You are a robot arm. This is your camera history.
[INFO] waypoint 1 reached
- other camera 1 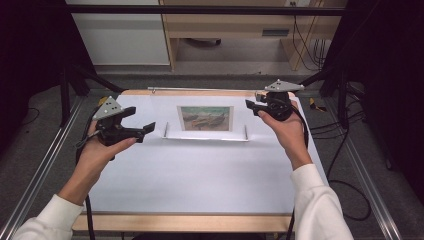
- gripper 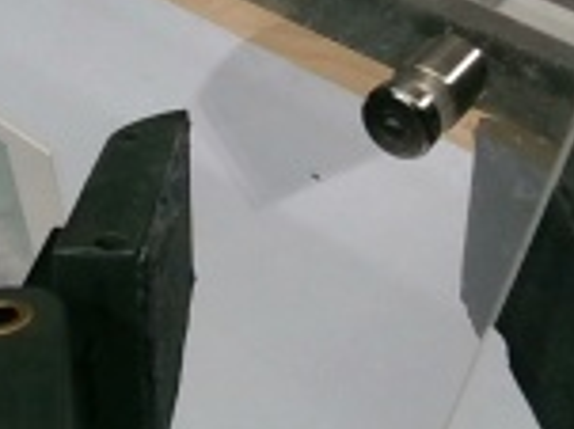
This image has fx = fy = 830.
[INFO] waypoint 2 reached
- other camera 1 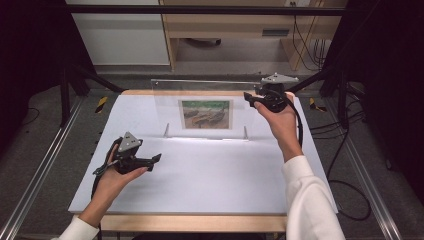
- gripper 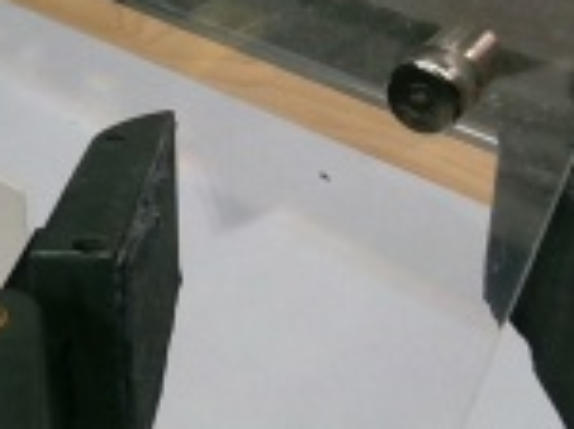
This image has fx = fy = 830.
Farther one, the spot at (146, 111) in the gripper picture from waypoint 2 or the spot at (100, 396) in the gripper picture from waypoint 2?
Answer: spot at (146, 111) in the gripper picture from waypoint 2
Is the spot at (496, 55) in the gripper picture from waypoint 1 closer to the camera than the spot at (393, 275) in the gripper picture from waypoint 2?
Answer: Yep.
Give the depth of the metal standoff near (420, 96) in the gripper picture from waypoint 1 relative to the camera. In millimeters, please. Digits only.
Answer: 75
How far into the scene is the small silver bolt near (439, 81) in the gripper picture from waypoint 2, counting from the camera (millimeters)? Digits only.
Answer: 76
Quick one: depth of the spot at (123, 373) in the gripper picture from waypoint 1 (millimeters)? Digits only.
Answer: 75
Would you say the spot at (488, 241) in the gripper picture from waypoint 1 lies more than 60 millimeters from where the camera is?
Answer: Yep.
